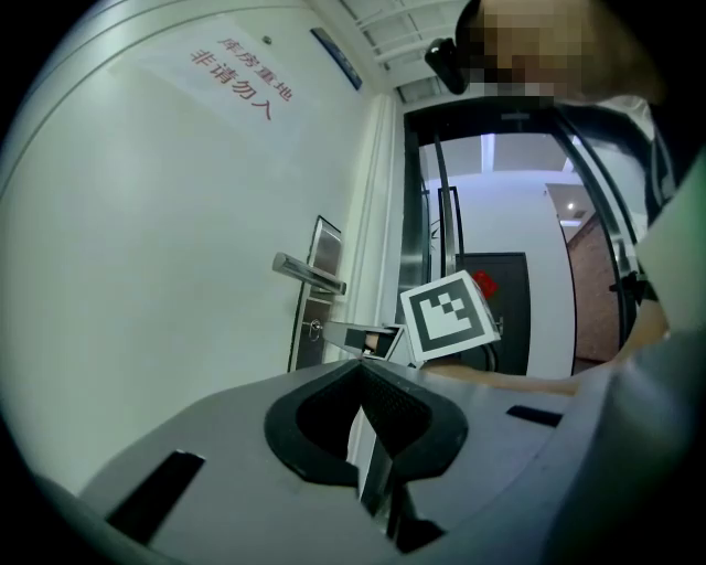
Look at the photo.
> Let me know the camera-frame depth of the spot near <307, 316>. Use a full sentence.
By my estimate, the spot near <307, 316> is 26.3 cm from the camera.
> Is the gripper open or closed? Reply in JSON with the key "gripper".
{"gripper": "open"}
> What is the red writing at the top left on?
A sign on a white door
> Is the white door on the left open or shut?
The white door looks shut.
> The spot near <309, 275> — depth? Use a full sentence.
The image puts the spot near <309, 275> at a depth of 19.8 cm.
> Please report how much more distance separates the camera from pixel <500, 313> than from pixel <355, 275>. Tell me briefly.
The extra depth of pixel <500, 313> over pixel <355, 275> is 198.2 cm.
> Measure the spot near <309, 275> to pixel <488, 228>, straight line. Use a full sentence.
Pixel <488, 228> lies at a distance from the spot near <309, 275> of about 396.5 cm.
